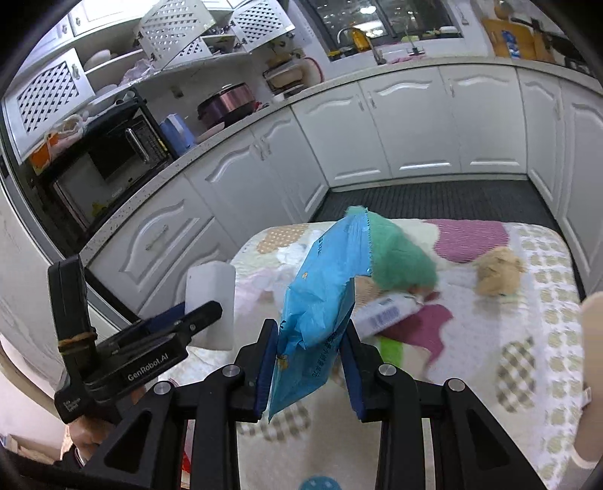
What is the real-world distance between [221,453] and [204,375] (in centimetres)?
29.4

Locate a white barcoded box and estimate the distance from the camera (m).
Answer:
[388, 313], 0.202 m

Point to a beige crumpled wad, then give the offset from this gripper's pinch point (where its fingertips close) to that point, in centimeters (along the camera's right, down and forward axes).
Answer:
[498, 271], offset (18.2, -3.2, 3.3)

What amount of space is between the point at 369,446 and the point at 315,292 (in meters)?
0.164

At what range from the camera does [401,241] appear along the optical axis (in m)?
0.218

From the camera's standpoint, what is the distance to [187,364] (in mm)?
315

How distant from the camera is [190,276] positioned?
23.2 cm

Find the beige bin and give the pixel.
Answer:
[592, 339]

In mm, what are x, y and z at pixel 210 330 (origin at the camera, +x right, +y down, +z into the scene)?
(-87, 59, 201)

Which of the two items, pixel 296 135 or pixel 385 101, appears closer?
pixel 385 101

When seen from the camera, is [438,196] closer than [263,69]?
Yes

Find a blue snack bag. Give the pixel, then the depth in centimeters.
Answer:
(324, 302), 8.6 centimeters

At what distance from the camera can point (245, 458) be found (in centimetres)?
17.7

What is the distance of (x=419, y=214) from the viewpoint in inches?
42.57

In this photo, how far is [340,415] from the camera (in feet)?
0.600

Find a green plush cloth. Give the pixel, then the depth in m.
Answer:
[400, 256], 0.214 m

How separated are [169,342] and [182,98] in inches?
60.87

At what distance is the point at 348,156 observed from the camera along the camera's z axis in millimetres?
1336

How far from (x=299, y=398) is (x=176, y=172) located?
0.794m

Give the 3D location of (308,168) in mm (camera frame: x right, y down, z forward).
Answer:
(30, -621, 1368)

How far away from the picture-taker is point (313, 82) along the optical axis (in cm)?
140.0

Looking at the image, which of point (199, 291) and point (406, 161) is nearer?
point (199, 291)
